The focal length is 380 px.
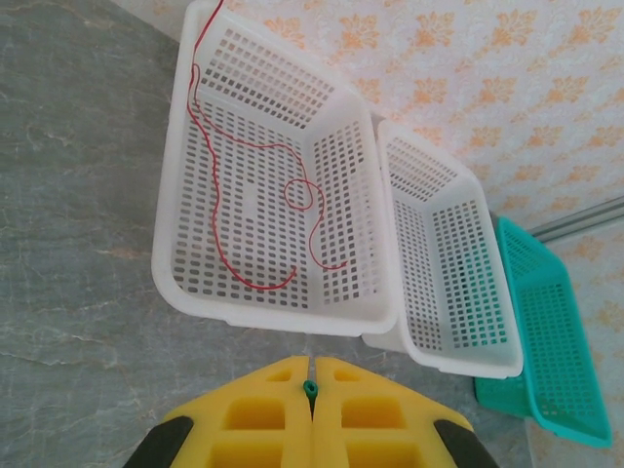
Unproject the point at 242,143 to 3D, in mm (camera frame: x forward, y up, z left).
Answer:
(502, 119, 85)

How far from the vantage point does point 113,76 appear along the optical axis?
1.409 feet

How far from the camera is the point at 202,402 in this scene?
0.230ft

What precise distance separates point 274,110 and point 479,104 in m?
0.308

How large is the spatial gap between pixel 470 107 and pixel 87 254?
1.796 feet

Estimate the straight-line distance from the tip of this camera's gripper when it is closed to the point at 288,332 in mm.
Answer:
364

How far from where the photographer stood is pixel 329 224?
1.664 ft

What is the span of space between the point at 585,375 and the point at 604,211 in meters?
0.322

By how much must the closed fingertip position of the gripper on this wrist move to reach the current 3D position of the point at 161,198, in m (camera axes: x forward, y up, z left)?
(0.204, 0.063, 0.115)

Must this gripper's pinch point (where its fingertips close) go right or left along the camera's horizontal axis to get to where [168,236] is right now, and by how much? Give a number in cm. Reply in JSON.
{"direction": "left", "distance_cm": 10.6}

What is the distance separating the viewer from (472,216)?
0.662 m

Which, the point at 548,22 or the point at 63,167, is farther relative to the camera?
the point at 548,22

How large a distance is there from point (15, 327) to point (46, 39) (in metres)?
0.297

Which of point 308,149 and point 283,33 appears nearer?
point 283,33

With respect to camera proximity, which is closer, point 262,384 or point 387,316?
point 262,384

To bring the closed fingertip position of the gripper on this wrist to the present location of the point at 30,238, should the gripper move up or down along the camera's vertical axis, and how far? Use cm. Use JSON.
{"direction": "up", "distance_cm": 3.2}

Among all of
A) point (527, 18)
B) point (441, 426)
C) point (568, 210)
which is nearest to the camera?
point (441, 426)

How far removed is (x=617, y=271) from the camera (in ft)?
2.386

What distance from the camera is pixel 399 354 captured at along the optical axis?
1.795ft

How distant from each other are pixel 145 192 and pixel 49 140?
9.7 cm

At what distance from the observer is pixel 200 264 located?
1.324 feet

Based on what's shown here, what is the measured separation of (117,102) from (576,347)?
85.4 cm

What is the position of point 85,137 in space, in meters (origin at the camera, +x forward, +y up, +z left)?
(0.384, 0.098, 0.224)

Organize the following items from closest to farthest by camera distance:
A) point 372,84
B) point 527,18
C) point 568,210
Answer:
point 527,18
point 372,84
point 568,210

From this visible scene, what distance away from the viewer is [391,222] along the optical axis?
46.8 cm

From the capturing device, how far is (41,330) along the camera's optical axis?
0.305 meters

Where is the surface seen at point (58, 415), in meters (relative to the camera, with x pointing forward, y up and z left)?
(0.293, -0.139, 0.192)
